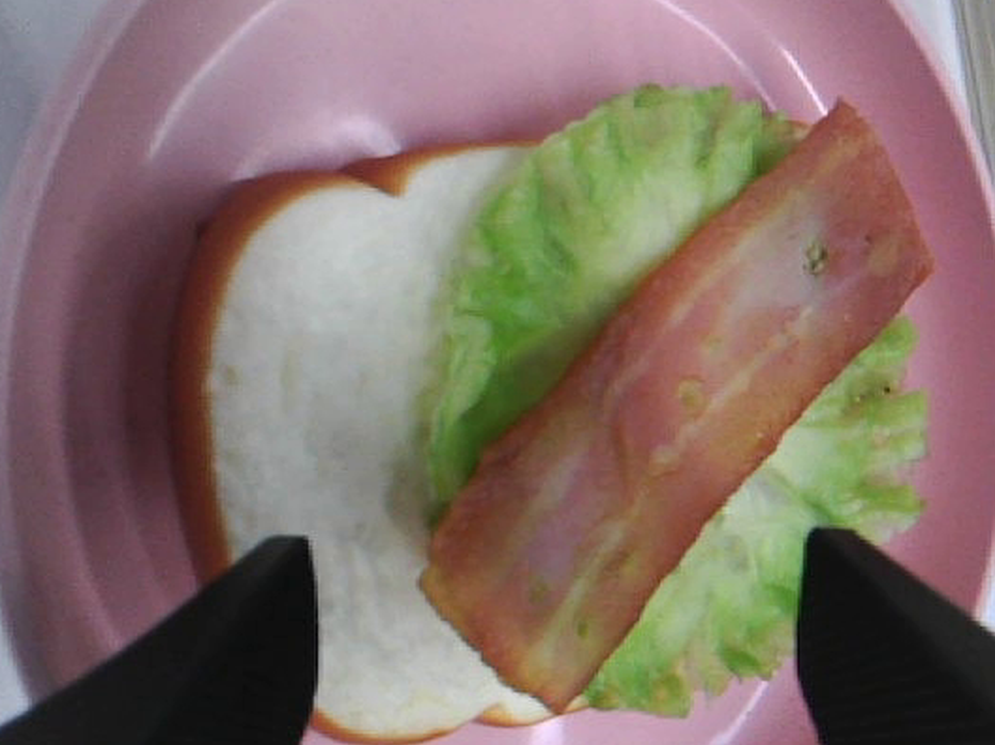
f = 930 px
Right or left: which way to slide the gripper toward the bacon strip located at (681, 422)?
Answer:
right
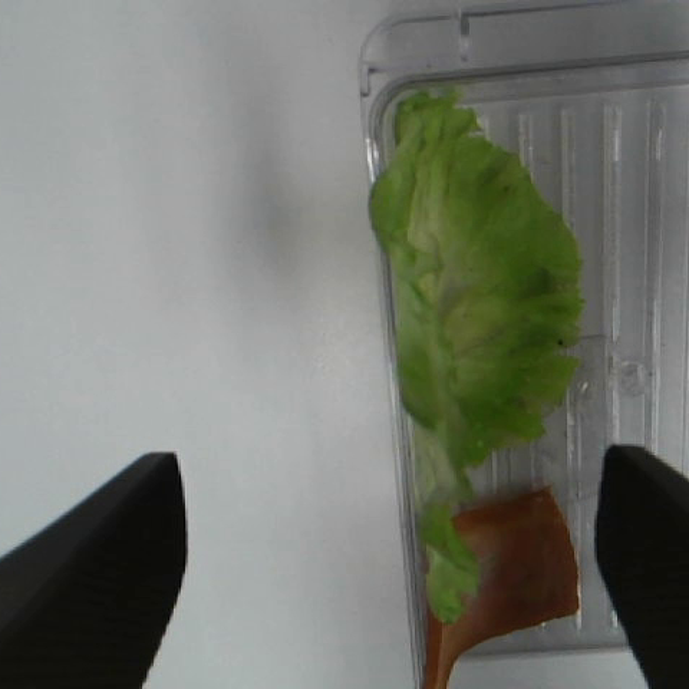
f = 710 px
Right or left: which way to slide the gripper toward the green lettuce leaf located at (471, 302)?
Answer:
right
